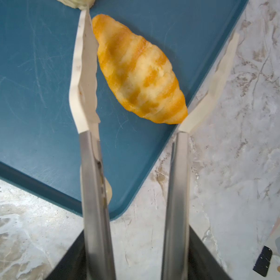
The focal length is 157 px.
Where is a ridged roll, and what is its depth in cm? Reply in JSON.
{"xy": [139, 70], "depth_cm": 15.3}
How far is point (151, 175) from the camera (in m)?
0.223
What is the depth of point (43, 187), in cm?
18.0
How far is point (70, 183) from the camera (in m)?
0.188
